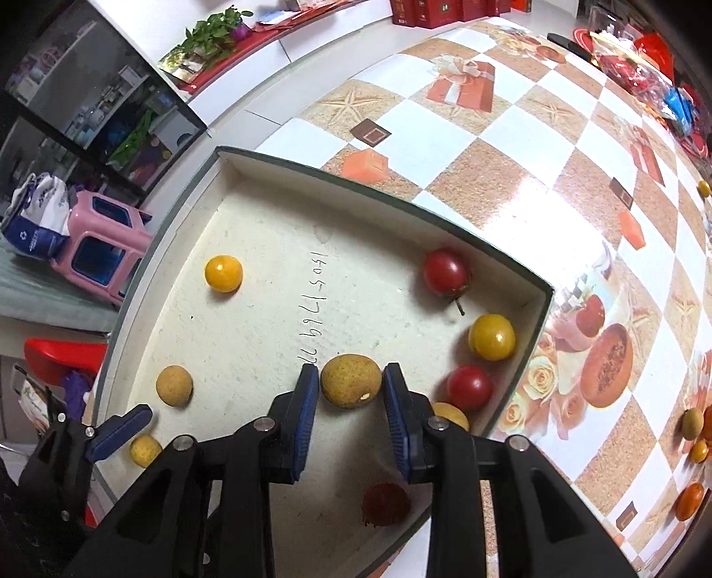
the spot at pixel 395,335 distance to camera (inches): 5.1
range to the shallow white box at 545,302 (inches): 3.7
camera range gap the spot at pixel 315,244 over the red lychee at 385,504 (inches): 1.9
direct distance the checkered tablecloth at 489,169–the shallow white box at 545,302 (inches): 3.9
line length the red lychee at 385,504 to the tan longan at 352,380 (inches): 2.5
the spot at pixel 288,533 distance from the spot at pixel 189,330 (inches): 5.7
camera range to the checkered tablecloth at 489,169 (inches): 5.6
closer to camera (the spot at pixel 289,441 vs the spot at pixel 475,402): spot at pixel 289,441
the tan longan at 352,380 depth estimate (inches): 4.2
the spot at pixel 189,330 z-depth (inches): 6.1
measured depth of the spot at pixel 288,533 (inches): 4.7
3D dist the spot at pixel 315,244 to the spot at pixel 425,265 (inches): 2.4
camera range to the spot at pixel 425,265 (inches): 4.8
